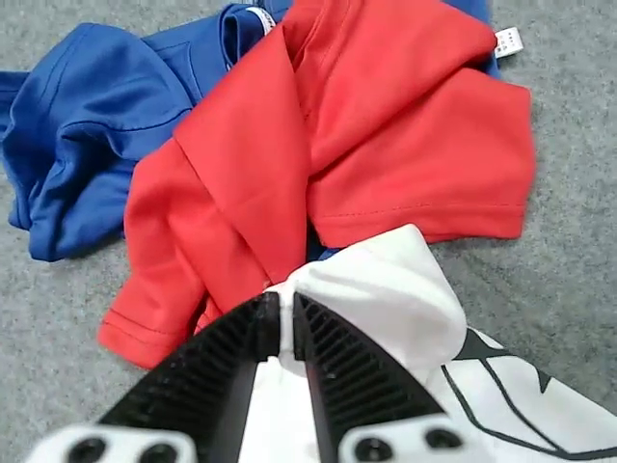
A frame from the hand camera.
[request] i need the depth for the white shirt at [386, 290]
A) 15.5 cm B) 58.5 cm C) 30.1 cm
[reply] A)
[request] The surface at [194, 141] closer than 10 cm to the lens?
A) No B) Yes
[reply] A)
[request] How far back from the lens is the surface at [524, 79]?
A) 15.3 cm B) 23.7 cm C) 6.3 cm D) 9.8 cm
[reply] B)
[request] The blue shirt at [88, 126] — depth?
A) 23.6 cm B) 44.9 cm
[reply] A)
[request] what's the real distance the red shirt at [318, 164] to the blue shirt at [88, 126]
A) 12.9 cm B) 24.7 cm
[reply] A)
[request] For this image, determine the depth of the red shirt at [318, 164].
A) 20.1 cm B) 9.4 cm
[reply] A)
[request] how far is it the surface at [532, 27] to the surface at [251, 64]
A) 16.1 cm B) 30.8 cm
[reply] A)
